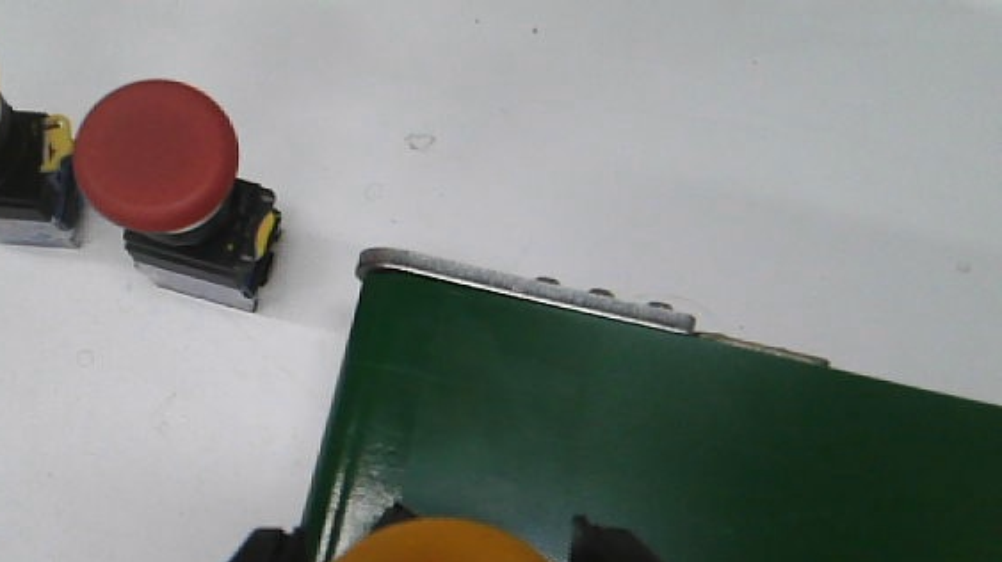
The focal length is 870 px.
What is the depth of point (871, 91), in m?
0.298
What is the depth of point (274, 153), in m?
0.286
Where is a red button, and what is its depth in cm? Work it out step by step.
Location: (157, 143)
Edges: (75, 156), (237, 156)
Span in the image = 237 - 75 = 162 px
True span ≈ 3.7 cm
Distance from the camera = focal length × true span / span in the image = 870 × 3.7 / 162 = 19.9 cm
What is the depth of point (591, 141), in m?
0.291
